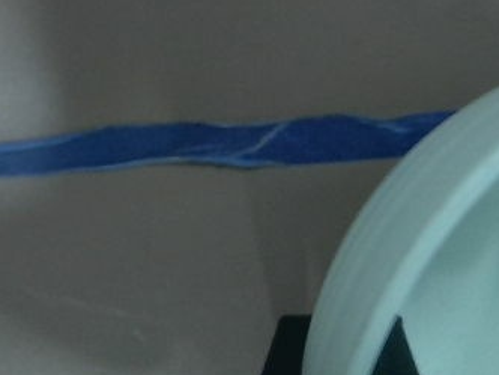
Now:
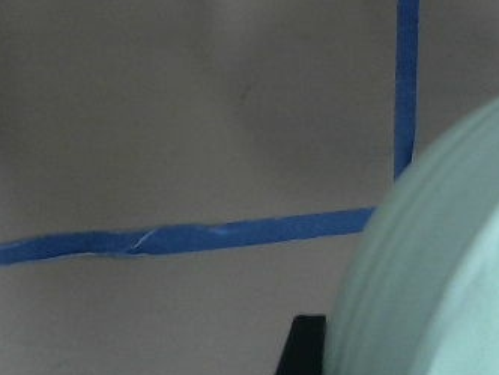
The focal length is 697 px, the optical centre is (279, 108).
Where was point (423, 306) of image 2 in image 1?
moved
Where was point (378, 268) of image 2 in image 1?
moved
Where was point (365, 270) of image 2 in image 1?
moved
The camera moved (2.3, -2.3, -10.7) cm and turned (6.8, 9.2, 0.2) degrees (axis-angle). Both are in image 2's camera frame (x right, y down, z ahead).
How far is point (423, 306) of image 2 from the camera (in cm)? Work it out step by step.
Same point in image 1: it moved, so can't triangulate
Depth ~ 10.6 cm
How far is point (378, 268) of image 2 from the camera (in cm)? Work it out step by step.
Same point in image 1: it moved, so can't triangulate
Depth ~ 12.3 cm
